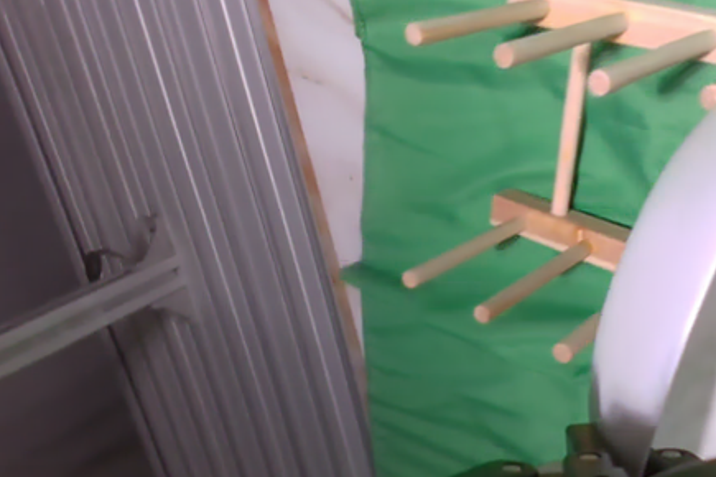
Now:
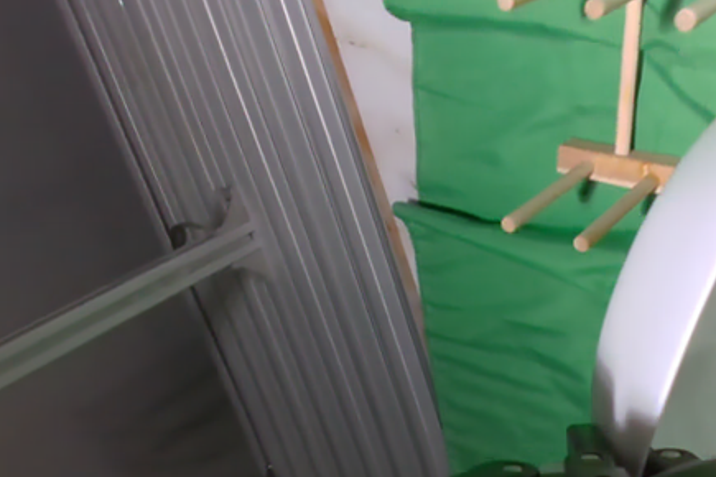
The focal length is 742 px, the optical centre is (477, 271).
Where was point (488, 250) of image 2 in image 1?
[443, 316]
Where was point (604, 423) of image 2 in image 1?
on the gripper
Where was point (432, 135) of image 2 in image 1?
[389, 185]
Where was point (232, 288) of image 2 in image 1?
[152, 327]
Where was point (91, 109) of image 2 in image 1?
[3, 116]
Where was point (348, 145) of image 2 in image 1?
[292, 185]
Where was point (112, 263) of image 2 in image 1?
[17, 286]
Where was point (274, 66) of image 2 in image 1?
[213, 90]
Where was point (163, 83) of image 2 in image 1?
[86, 95]
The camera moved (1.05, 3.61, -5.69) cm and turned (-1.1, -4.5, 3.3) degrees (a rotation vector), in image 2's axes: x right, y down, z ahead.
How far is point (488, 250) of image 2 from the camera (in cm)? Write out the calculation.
Same point in image 1: (443, 316)
Lens distortion: small
Without the rotation = (443, 316) rotated by (1.1, 4.5, -3.3) degrees = (504, 302)
Parallax in y = 302 - 250 = 52 px
Pixels from centre = 302 - 271 = 31 px
Depth = (focal length * move down - pixels from centre * move ahead) / parallax = (742 * 3.61 - 31 * (-5.69)) / 52 = (2678.62 - (-176.39)) / 52 = 2855.01 / 52 = 54.9 cm
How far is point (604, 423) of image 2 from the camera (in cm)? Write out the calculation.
Same point in image 1: it moves with the camera, so can't triangulate
Estimated depth: about 15.5 cm
